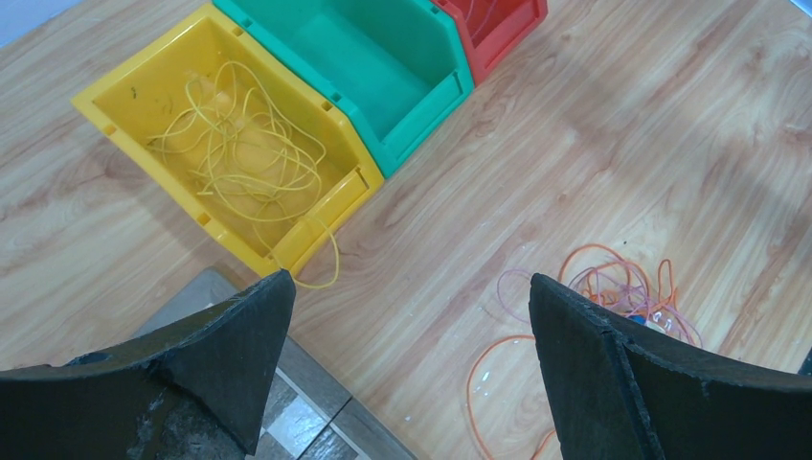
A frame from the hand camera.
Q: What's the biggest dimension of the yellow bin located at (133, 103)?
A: 0.183 metres
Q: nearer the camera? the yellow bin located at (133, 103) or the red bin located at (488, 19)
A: the yellow bin
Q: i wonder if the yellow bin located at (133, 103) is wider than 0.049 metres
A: yes
